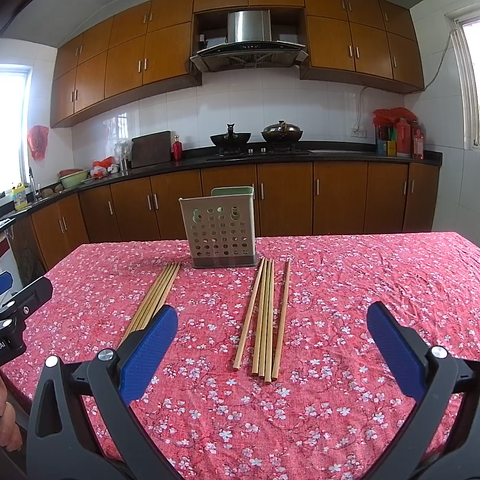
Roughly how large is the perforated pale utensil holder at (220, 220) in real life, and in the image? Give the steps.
Actual size ≈ 15.6 cm
Edge pixels: (216, 188), (219, 267)
Size in the image = sqrt((219 - 216)^2 + (267 - 188)^2) = 79 px
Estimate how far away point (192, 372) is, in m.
0.222
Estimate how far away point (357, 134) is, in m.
1.933
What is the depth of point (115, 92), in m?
1.260
